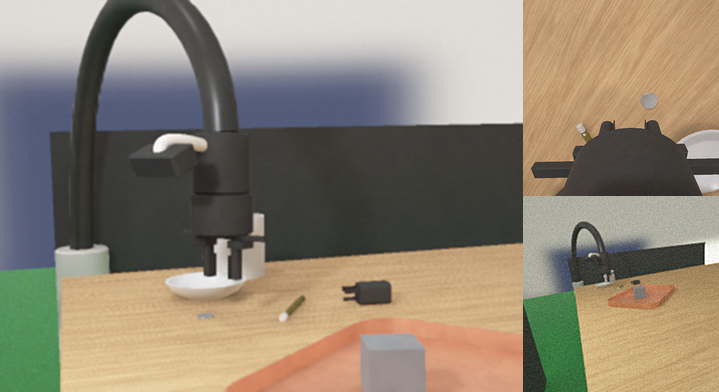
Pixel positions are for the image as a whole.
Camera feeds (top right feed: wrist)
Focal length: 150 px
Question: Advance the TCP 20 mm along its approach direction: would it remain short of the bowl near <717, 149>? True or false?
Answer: true

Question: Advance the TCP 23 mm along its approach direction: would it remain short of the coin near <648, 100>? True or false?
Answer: true

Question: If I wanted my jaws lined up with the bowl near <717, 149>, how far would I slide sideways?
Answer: Approximately 119 mm to the right.

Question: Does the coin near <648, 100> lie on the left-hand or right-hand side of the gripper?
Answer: The coin near <648, 100>? right.

